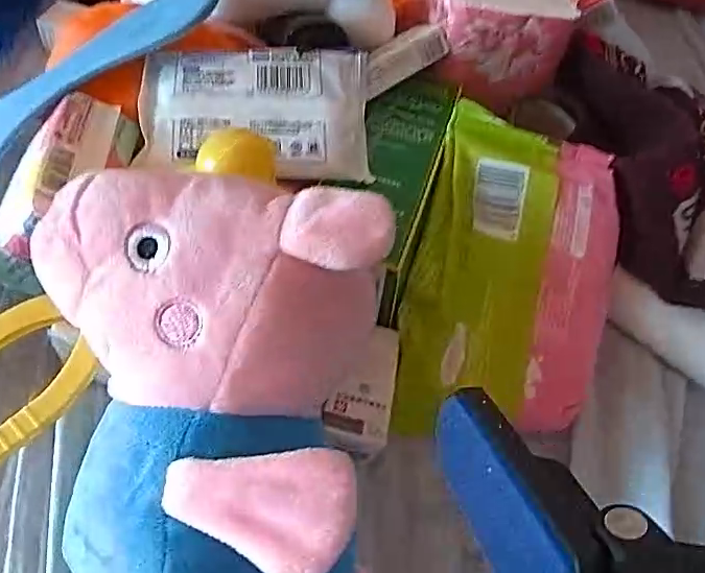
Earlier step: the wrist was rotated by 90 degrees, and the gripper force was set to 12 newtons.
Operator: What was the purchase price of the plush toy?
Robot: The purchase price of the plush toy cannot be determined from the photo.
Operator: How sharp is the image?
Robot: Somewhat soft, with limited fine detail.
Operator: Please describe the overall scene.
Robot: A pink plush pig dressed in blue lies in front of a cluttered pile of packages, boxes and other items. Among them are a white package with a barcode, a green box, and a green-and-pink package. A blue-and-black object extends into view at the lower right, and part of a yellow loop is visible at the left.
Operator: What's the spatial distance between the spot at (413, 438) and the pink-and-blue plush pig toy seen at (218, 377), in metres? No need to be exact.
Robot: 0.14 metres
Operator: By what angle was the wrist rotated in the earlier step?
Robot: The wrist was rotated by 90 degrees.
